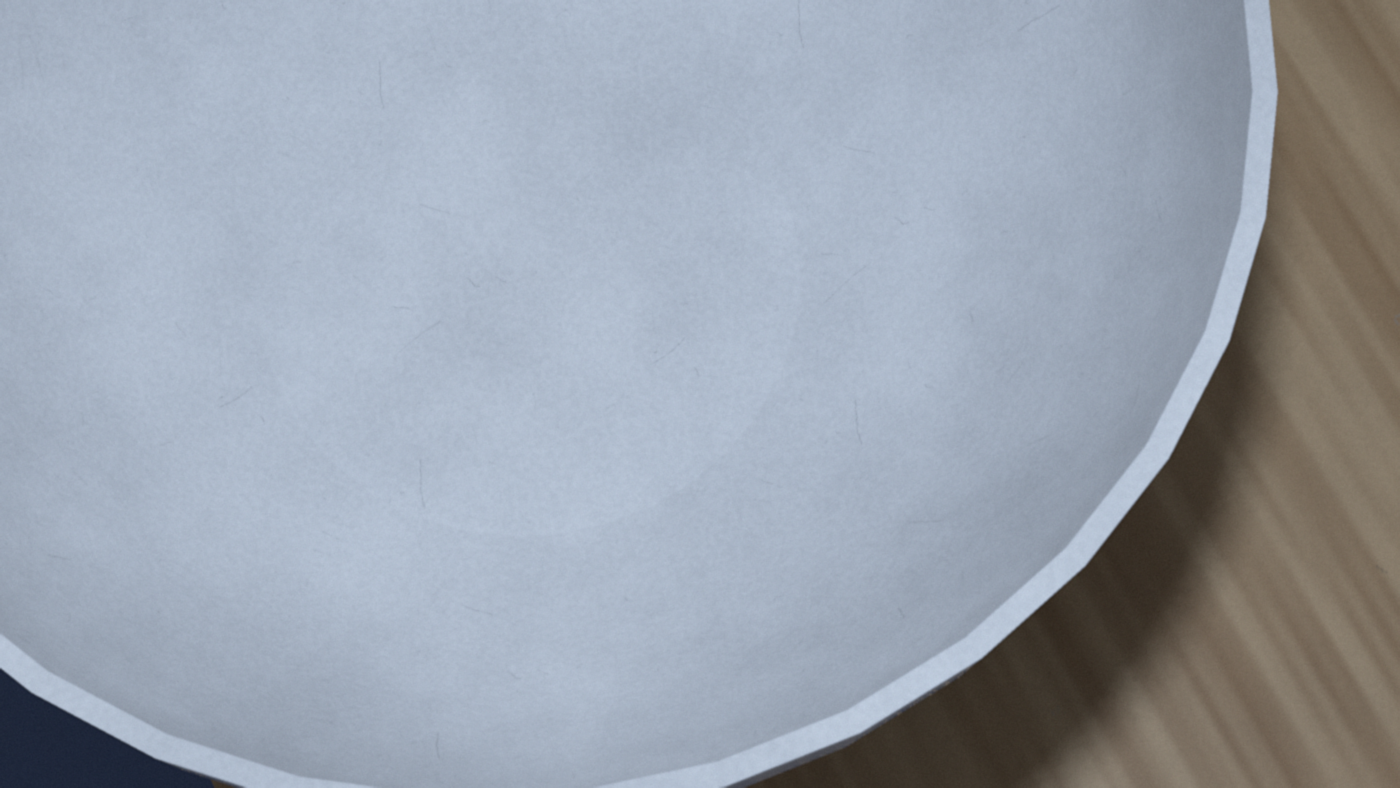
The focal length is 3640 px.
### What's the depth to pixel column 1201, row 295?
About 43.8 cm.

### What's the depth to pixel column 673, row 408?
About 50.1 cm.

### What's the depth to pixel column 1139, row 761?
About 48.8 cm.

